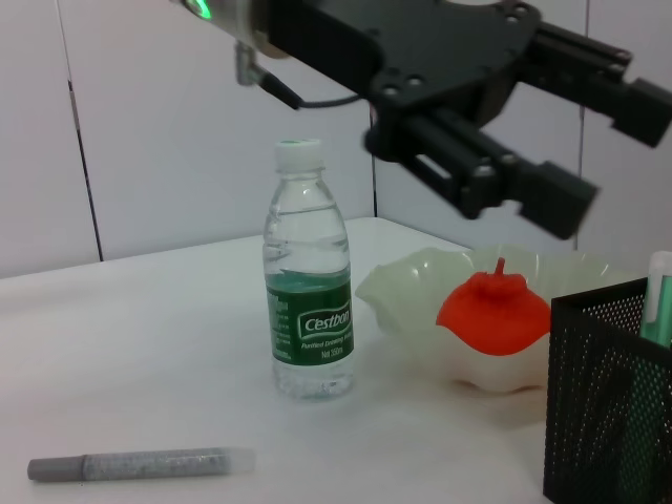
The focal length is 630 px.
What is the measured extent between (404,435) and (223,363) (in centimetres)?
17.7

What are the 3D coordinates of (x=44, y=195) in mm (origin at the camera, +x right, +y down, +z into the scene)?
(-359, -70, 774)

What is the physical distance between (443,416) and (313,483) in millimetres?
105

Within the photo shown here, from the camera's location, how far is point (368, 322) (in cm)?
57.5

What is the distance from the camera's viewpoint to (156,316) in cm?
61.9

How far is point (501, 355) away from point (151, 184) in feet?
1.81

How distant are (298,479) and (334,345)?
0.10 metres

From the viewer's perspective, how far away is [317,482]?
0.36 m

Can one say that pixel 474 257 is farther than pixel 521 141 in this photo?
No

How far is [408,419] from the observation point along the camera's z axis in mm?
416

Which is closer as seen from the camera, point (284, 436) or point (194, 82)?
point (284, 436)

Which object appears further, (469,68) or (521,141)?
(521,141)

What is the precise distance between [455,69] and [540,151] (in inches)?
16.89

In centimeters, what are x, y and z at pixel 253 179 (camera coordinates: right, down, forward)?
(-12.4, -10.3, 88.0)

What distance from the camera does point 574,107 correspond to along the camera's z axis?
0.59m

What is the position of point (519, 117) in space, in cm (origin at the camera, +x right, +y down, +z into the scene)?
(18.3, -14.2, 66.3)

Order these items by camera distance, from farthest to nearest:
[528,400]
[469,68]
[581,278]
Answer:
1. [581,278]
2. [528,400]
3. [469,68]

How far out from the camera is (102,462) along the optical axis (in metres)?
0.37

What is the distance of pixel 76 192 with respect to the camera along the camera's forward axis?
78.8 centimetres

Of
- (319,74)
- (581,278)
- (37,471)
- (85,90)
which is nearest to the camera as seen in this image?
(37,471)

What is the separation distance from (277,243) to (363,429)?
133mm

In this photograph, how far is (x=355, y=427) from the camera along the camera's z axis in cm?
40.9

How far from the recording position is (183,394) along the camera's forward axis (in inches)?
18.32
